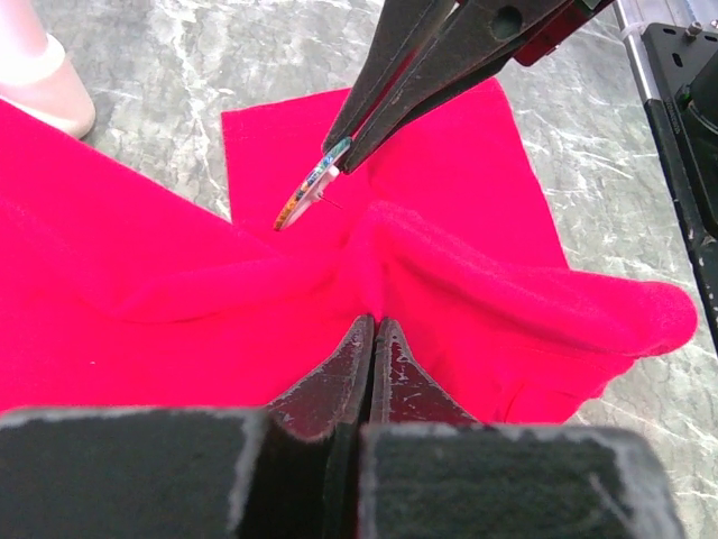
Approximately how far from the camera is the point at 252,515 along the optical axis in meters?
0.03

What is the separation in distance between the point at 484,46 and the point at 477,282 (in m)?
0.07

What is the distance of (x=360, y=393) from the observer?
88 mm

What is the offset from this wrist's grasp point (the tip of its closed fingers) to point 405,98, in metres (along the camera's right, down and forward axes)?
(0.008, -0.073, 0.005)

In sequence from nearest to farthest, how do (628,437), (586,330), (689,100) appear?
(628,437) → (586,330) → (689,100)

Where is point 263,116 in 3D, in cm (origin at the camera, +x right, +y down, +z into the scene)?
(-5.5, -8.9, 28.8)

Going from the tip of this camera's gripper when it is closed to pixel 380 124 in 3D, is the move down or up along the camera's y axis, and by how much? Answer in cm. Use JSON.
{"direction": "up", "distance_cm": 6.7}

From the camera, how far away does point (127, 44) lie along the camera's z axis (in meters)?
0.32

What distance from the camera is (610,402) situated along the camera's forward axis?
21.7 cm

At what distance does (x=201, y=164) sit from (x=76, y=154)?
0.06 meters

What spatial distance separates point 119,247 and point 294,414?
17.4cm

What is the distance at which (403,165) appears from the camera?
0.27 metres

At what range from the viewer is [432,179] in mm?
271

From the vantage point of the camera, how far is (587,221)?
270 mm

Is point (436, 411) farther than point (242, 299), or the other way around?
point (242, 299)

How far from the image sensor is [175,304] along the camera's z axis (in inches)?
8.09

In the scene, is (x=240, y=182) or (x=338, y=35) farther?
(x=338, y=35)

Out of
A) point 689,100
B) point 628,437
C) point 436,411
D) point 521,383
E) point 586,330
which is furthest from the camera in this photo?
point 689,100

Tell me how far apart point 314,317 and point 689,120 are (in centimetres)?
28.2

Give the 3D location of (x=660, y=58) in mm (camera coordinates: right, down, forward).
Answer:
(223, -156, 339)

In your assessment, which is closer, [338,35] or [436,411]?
[436,411]

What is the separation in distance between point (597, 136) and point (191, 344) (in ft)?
0.90

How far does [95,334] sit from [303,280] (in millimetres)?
88

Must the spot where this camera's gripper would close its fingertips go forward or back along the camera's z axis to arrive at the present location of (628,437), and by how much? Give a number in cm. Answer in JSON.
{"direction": "back", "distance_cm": 11.7}

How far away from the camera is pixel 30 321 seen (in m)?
0.21

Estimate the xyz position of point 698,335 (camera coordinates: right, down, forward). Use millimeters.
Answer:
(178, 34, 238)

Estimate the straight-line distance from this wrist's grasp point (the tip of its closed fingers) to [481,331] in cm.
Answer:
5.2
